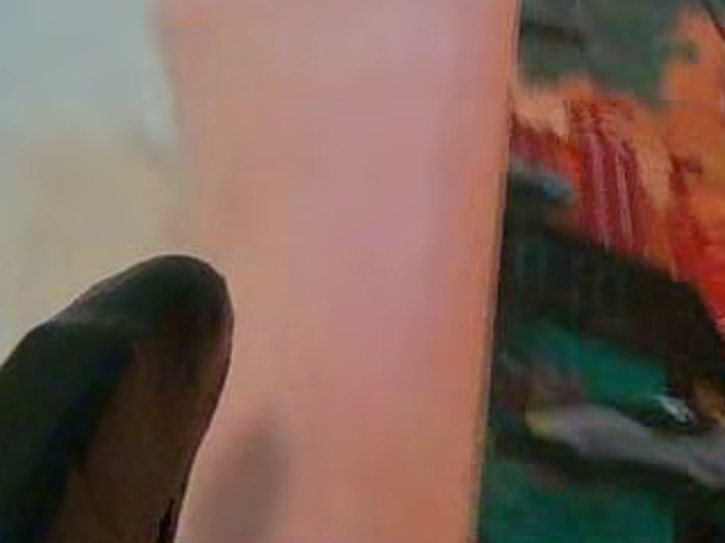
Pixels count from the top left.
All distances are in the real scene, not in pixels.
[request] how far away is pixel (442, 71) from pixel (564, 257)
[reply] Close to 0.07 metres.
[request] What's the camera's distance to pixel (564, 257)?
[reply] Somewhere near 0.14 metres.
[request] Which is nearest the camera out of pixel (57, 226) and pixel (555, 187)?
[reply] The nearer one is pixel (555, 187).
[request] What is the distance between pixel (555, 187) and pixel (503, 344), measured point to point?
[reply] That's roughly 0.03 metres.
